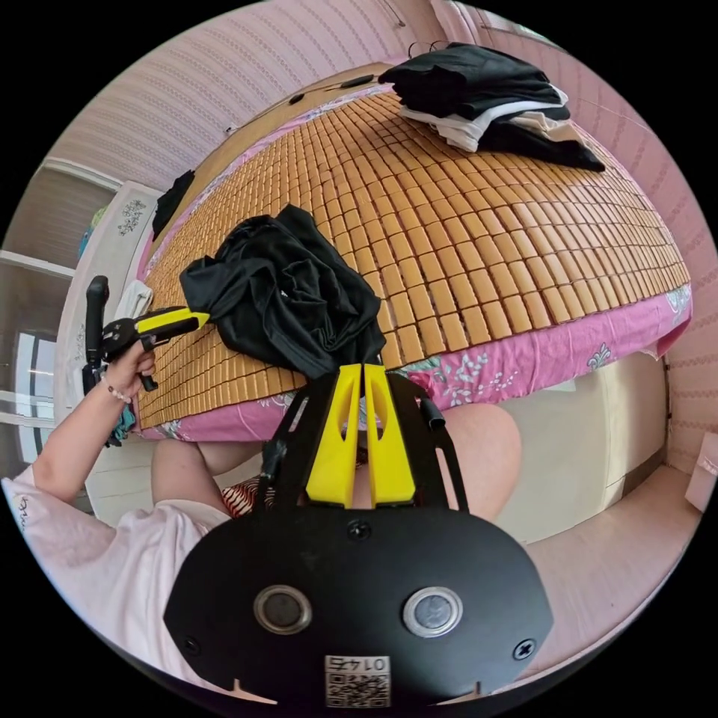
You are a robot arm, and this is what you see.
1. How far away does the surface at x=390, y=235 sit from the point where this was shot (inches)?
10.5 in.
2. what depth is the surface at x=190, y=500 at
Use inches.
13.3 in.
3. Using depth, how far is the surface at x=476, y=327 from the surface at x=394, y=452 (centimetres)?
20.5 cm.
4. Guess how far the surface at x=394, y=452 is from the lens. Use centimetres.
7.1 cm.
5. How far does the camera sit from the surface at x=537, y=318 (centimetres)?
19.2 cm.
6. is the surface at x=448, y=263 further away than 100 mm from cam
Yes.
